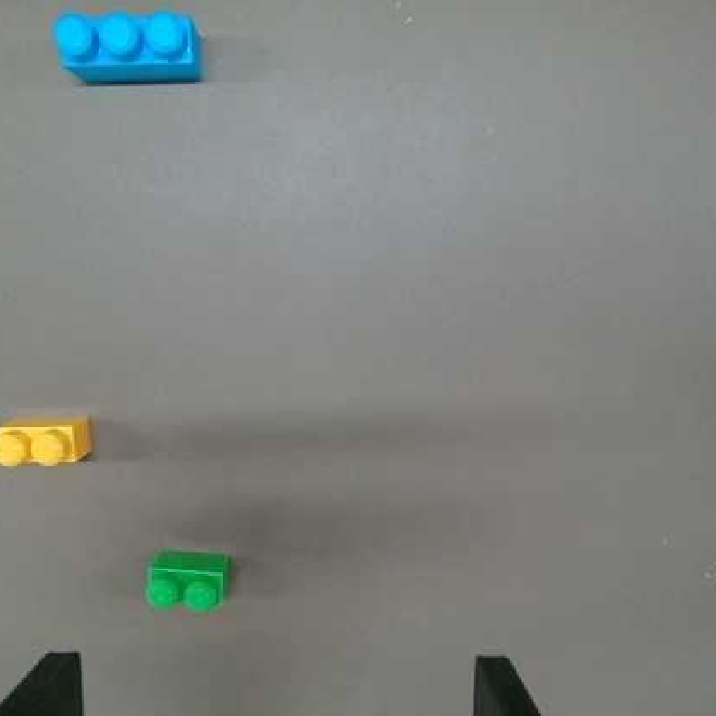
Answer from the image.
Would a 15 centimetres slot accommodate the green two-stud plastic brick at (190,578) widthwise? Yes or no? Yes
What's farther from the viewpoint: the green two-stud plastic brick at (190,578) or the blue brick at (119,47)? The green two-stud plastic brick
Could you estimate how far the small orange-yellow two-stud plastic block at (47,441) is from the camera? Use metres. 0.521 metres
